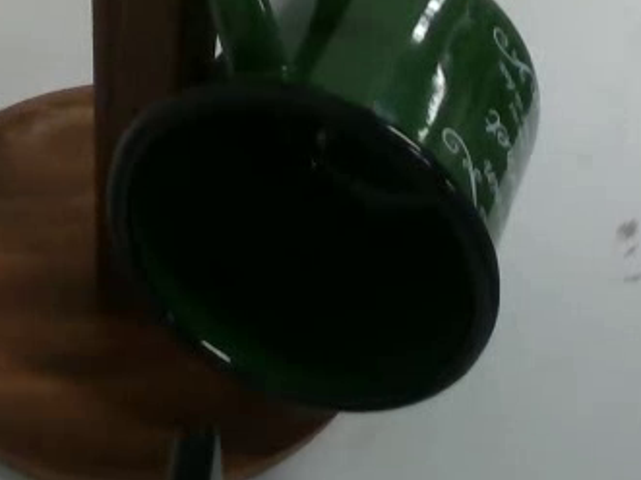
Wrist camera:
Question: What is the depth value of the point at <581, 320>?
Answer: 39.0 centimeters

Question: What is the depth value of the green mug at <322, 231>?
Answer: 31.3 centimeters

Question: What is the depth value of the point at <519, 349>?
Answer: 37.9 centimeters

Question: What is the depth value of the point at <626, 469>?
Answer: 36.0 centimeters

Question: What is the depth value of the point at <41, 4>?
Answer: 43.3 centimeters

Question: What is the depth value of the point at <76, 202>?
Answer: 36.2 centimeters

